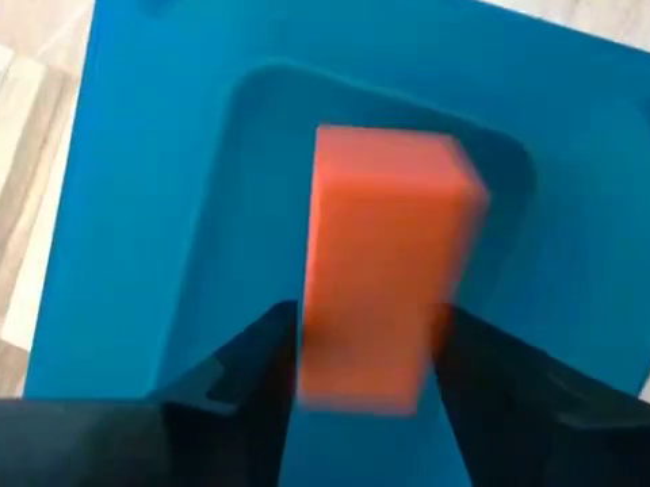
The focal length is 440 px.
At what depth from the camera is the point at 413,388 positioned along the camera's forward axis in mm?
103

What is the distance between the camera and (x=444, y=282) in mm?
92

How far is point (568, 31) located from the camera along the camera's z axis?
0.139 meters

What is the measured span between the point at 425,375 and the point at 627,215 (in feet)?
0.326

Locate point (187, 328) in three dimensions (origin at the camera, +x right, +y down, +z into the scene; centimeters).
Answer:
(-5.2, 3.2, 16.3)

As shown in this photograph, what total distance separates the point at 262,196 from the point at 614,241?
12.1cm

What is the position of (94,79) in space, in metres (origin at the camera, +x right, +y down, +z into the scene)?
(-0.079, -0.056, 0.148)

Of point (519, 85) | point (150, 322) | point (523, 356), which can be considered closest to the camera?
point (523, 356)

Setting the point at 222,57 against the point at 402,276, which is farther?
the point at 222,57

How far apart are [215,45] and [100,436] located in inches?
5.41

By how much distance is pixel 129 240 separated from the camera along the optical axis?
0.515 ft

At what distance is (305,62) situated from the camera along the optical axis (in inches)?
5.65

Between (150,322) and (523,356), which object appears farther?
(150,322)

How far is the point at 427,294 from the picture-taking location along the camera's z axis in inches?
3.69

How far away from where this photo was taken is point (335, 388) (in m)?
0.104

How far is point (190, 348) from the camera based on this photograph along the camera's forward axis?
0.165 meters

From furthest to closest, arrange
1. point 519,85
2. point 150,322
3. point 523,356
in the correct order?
1. point 150,322
2. point 519,85
3. point 523,356

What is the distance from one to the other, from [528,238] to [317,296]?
92 mm

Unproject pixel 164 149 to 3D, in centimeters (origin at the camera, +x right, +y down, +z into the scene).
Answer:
(-5.6, -3.3, 15.0)

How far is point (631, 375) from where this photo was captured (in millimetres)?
158

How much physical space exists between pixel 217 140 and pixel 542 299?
126 mm

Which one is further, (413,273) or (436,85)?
(436,85)
